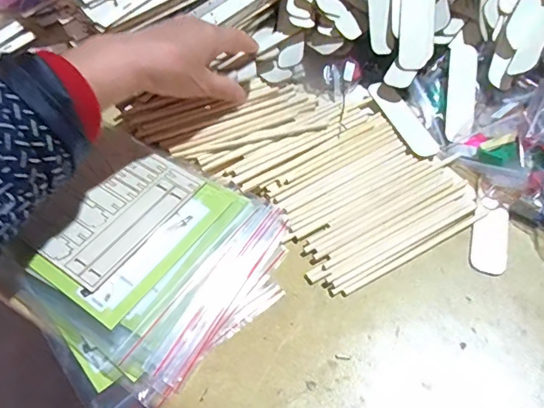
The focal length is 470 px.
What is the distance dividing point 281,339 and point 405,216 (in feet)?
0.500

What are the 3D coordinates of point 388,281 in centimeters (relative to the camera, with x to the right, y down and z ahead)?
(9.3, 6.1, 37.0)

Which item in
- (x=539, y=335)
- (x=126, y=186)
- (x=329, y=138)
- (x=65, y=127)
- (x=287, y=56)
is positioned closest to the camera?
(x=65, y=127)

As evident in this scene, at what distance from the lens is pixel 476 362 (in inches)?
12.98

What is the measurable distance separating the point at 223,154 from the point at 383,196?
0.151 meters

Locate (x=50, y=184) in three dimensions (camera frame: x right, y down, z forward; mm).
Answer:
(-151, -13, 319)

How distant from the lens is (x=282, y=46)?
49.4 cm

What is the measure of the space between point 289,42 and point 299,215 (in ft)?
0.674

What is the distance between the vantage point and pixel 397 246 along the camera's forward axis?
1.268 feet

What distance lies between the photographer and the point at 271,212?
395 mm

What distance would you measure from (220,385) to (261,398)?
3.0 centimetres

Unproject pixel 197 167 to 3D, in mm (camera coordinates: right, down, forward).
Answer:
(-70, -34, 437)

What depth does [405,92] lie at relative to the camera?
477 mm

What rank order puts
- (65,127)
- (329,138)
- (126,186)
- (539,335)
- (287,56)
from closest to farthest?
(65,127) → (539,335) → (126,186) → (329,138) → (287,56)

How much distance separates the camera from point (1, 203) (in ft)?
0.935

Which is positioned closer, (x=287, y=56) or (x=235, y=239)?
(x=235, y=239)

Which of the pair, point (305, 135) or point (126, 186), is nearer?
point (126, 186)

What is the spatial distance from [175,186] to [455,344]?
25.4cm

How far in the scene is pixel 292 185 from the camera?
414 mm

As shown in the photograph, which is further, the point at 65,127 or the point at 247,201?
the point at 247,201

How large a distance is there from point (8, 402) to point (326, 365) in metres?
0.963

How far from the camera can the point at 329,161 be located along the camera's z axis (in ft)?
1.412

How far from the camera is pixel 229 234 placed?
0.372 m
